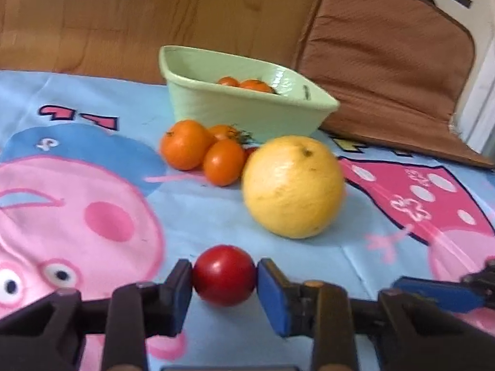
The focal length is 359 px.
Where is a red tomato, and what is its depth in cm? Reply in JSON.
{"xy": [224, 280], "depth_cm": 14.6}
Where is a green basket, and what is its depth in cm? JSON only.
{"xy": [245, 100], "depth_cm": 29.3}
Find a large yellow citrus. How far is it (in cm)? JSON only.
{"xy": [293, 187], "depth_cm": 19.8}
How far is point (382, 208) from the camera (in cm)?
28.2
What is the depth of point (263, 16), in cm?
45.4
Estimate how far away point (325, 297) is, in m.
0.097
